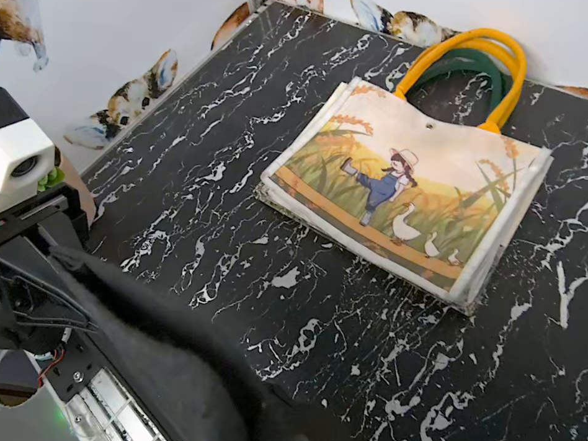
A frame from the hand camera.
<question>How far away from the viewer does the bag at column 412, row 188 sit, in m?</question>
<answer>0.596 m</answer>
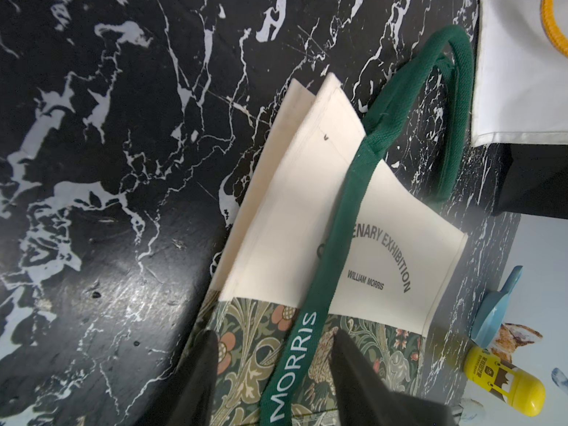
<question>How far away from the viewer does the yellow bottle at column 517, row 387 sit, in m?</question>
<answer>0.487 m</answer>
